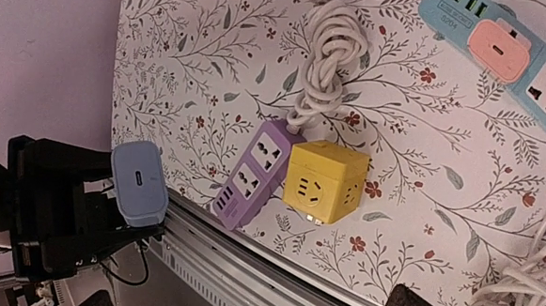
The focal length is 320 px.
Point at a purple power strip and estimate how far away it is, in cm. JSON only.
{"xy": [258, 173], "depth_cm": 36.8}
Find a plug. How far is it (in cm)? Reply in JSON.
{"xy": [325, 173], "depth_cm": 27.4}
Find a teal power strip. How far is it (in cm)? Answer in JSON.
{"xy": [453, 8], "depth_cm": 20.2}
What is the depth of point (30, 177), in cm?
17.6
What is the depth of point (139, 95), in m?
0.61
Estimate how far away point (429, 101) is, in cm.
25.5
